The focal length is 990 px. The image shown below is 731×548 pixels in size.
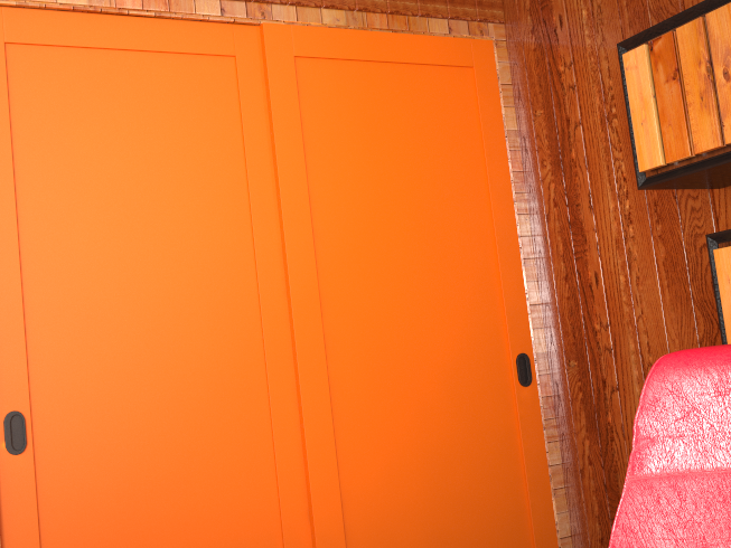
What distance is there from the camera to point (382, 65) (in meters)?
3.23

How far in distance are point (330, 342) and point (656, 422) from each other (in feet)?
5.91

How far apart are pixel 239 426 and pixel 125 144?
0.87m

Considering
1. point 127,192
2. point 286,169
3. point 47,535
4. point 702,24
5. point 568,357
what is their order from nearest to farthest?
point 702,24
point 47,535
point 127,192
point 286,169
point 568,357

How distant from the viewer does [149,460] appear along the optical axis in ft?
8.99

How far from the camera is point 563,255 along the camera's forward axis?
10.7 feet

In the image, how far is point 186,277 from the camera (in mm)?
2858

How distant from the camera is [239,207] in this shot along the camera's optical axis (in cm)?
296

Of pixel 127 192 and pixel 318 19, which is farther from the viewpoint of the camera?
pixel 318 19

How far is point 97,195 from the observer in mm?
2775

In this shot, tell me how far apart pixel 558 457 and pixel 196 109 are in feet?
5.37

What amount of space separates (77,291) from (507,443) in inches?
57.1

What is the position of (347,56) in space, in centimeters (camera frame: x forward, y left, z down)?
(316, 6, -70)

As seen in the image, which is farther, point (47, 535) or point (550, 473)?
point (550, 473)

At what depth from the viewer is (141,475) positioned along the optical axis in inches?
107

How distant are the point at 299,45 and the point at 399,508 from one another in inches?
57.6

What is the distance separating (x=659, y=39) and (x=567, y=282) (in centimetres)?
104

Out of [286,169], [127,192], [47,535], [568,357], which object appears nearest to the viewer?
[47,535]

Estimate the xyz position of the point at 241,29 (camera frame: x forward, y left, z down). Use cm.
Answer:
(303, 38, -75)

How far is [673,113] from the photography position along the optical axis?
93.7 inches

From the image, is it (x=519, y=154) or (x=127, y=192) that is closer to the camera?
(x=127, y=192)

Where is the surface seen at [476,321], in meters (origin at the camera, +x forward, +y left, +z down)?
(3.26, -0.37, 0.16)

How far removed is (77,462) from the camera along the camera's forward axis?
2.65m
